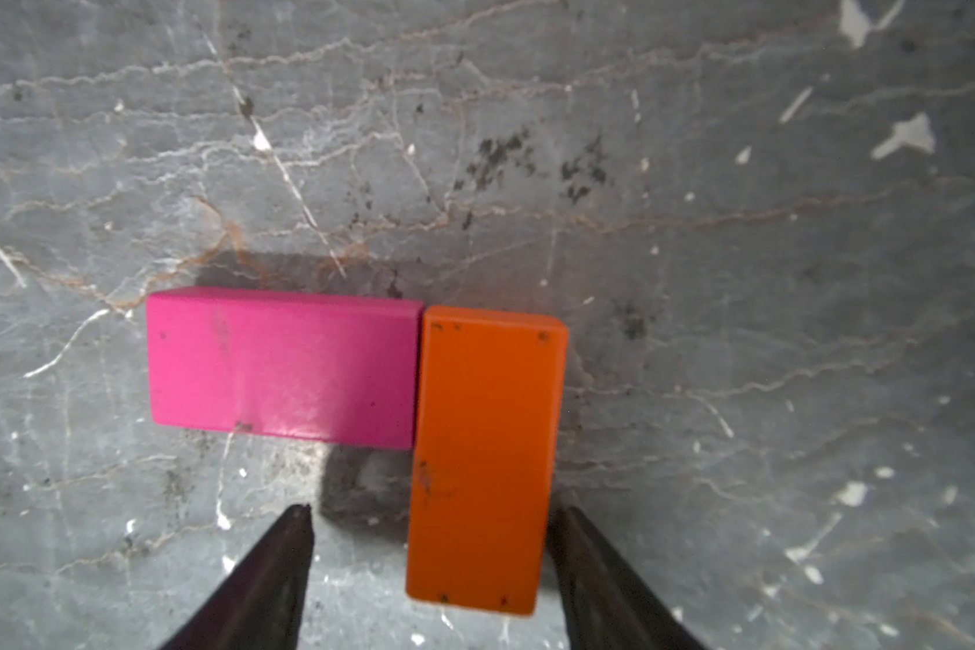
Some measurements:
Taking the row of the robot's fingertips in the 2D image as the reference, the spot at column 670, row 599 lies below it.
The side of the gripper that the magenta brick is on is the left.
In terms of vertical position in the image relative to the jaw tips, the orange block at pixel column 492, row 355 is further up.
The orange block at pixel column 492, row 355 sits 45 mm from the gripper's fingertips.
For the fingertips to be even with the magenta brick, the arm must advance 6 mm.
